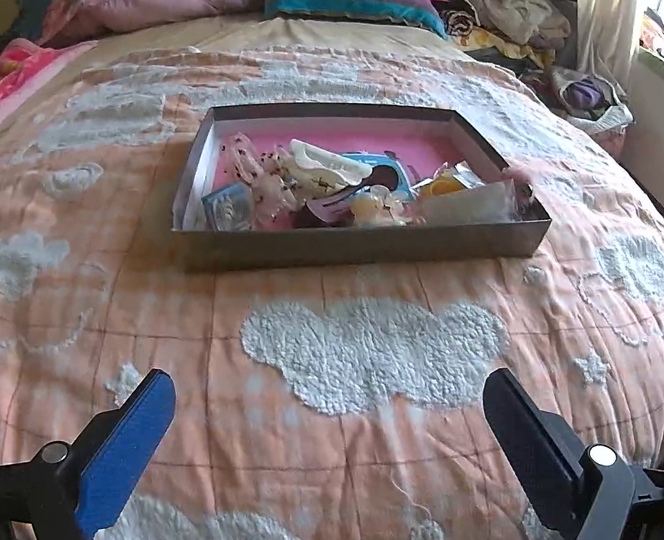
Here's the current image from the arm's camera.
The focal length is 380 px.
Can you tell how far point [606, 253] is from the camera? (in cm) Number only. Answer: 32.6
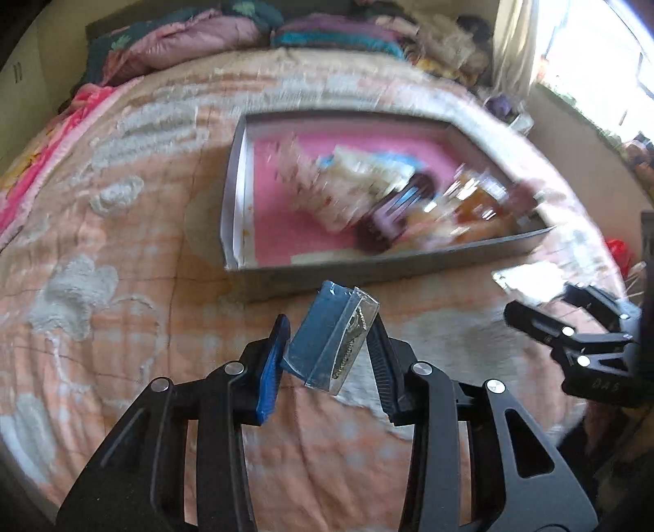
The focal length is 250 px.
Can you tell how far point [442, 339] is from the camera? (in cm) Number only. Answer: 15.9
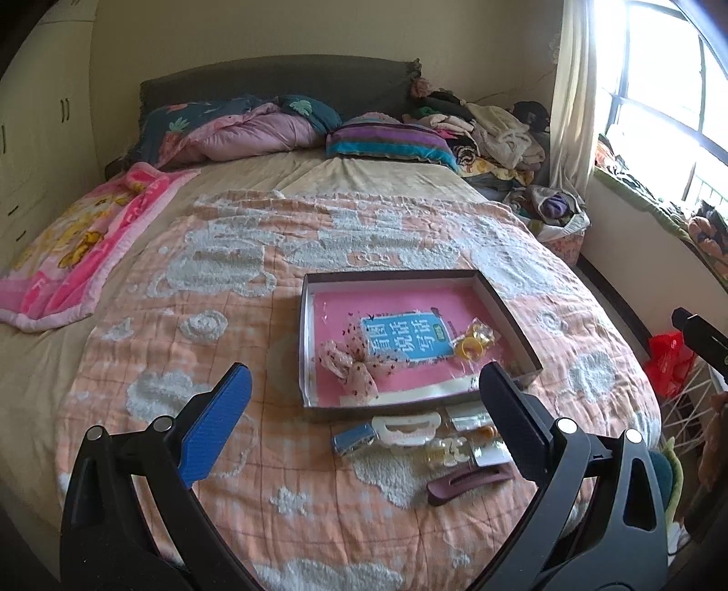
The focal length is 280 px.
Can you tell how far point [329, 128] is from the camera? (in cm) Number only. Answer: 117.6
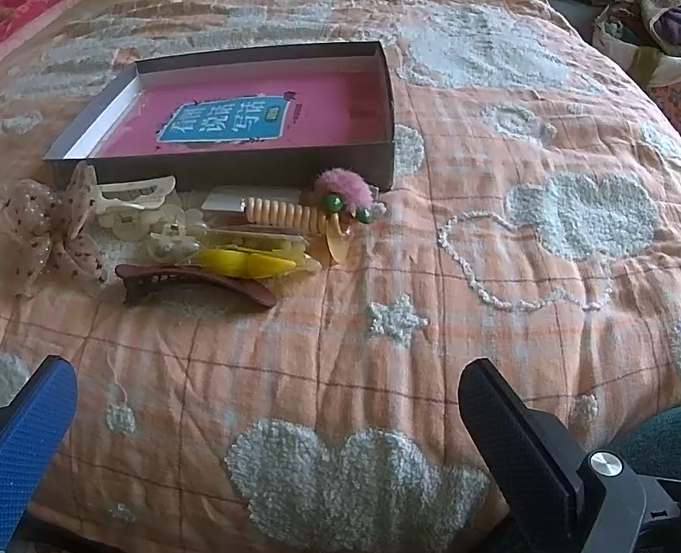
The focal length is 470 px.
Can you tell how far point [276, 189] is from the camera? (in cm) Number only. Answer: 35.0
